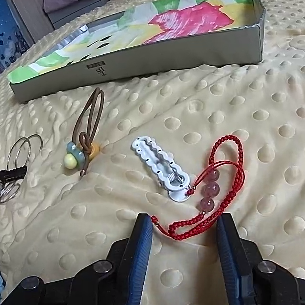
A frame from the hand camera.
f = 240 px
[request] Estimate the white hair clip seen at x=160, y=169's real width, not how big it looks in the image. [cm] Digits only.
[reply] 1.4
